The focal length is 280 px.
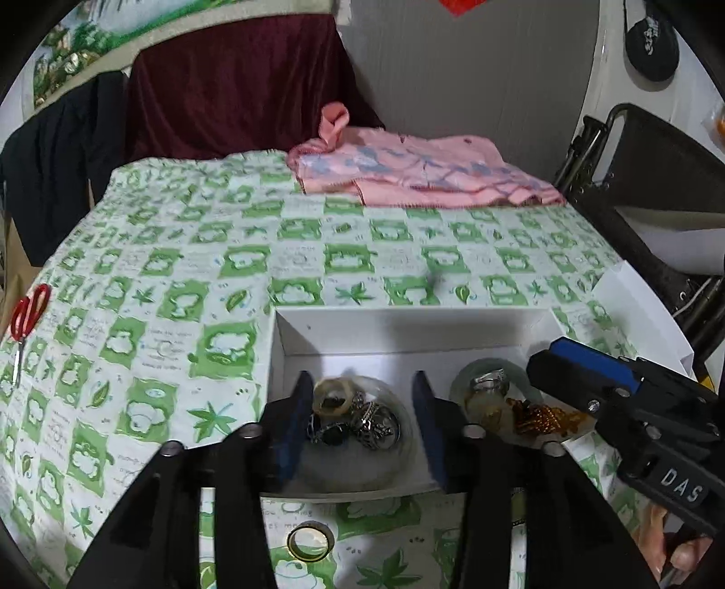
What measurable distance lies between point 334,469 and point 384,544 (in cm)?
4.9

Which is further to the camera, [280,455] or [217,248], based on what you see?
[217,248]

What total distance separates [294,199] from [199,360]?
0.737ft

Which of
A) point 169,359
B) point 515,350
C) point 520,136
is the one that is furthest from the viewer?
point 520,136

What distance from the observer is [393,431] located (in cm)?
14.0

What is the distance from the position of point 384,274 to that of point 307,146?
30.0cm

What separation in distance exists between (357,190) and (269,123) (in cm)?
25.5

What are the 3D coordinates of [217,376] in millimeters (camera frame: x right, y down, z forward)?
(-91, 42, 153)

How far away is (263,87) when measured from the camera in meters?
0.343

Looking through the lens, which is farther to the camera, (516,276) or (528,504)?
(516,276)

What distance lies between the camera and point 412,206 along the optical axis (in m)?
0.323

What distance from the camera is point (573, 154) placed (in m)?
0.536

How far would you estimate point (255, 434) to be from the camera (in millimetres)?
73

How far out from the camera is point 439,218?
1.036 feet

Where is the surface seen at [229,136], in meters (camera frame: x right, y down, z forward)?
(-0.245, -0.316, 0.394)

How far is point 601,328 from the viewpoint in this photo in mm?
221

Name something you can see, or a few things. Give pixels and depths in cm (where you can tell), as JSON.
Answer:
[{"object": "pink cloth", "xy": [421, 176]}, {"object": "white box", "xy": [407, 328], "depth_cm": 16.3}, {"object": "gold ring", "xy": [332, 397]}]

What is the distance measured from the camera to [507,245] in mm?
299
